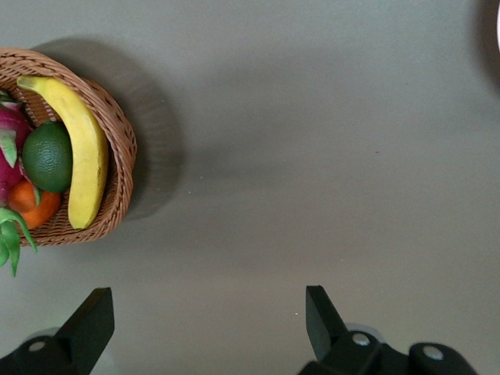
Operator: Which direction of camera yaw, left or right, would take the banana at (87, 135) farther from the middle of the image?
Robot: right
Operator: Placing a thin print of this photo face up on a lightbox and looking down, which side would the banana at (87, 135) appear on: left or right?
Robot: left
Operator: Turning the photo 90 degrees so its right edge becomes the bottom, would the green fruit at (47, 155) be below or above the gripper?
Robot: above
